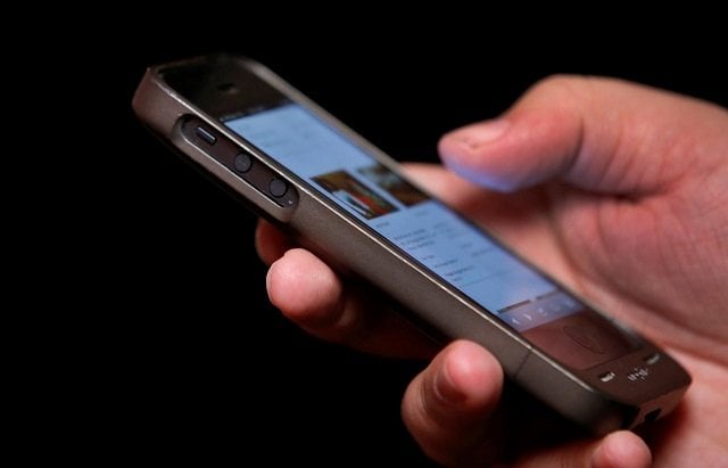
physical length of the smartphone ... 13.2 centimeters
